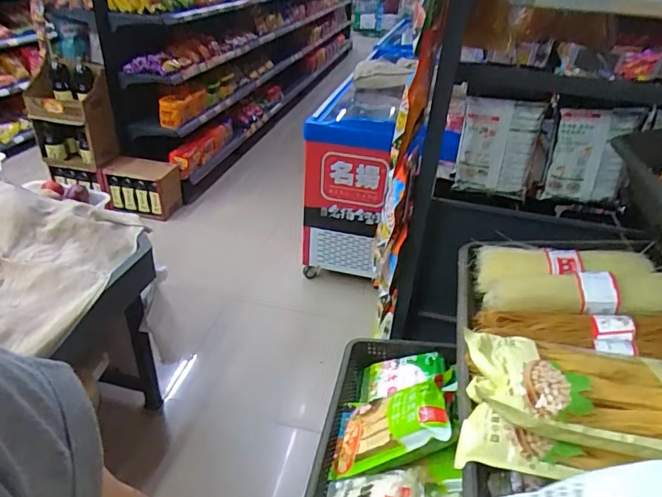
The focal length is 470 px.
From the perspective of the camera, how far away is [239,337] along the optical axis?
2172 millimetres

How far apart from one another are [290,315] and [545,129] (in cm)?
151.9

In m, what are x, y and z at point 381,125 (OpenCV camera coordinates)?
(0.194, -0.476, 1.823)

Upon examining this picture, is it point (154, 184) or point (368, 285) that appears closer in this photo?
point (368, 285)

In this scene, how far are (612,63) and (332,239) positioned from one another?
1.394 m

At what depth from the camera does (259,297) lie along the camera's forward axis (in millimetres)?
2280

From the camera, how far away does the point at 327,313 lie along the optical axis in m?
2.191

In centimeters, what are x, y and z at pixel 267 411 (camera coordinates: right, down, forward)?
(-24.4, 62.9, 182.4)

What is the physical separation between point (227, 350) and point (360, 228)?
81.3cm

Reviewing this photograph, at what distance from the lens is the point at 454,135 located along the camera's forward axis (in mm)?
1688

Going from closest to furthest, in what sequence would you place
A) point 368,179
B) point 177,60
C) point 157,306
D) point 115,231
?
point 115,231
point 157,306
point 368,179
point 177,60

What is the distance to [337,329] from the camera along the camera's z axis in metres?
2.111

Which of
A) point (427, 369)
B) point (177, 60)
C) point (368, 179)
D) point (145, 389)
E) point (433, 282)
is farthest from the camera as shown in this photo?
point (177, 60)

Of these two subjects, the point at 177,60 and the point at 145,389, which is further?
the point at 177,60

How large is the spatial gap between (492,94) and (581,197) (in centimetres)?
28.4

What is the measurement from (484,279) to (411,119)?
11.99 inches

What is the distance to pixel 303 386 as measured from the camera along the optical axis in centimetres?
191.1

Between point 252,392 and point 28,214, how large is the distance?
42.58 inches

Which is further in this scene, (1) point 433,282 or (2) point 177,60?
(2) point 177,60

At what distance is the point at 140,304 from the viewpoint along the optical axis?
1.442m

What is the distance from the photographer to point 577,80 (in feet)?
2.761

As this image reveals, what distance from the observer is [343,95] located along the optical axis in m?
2.686

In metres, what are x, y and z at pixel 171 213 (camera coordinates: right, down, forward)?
(-0.929, -0.205, 2.751)
